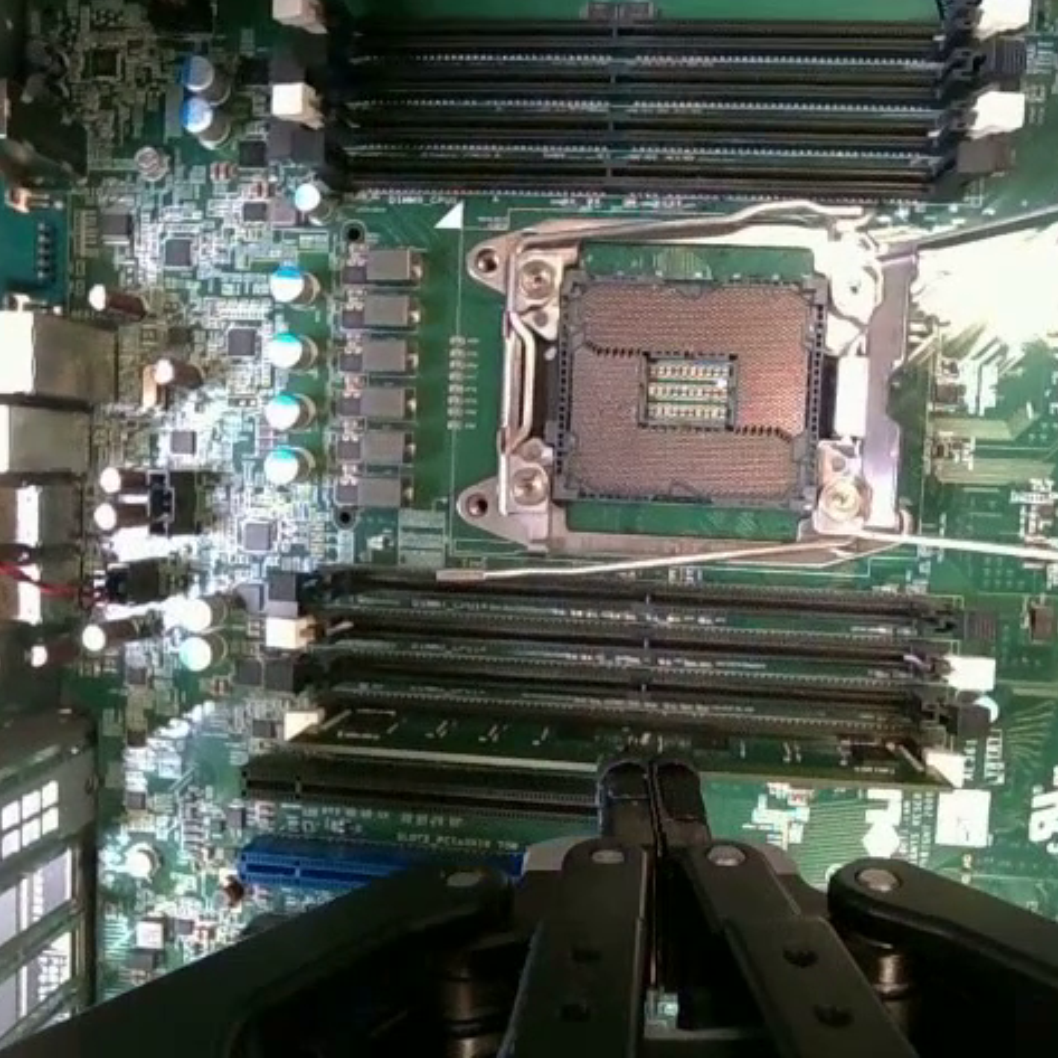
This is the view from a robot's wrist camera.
distance camera the empty processor socket near (687, 388) -> Around 199 millimetres.
Looking at the picture, what's the actual width of the empty processor socket near (687, 388)? -> Approximately 59 millimetres.
What's the depth of the ram near (540, 732) in this frame? -> The depth is 201 millimetres.
How far do you reckon the ram near (540, 732) is from the empty processor socket near (687, 388)? -> ~85 millimetres
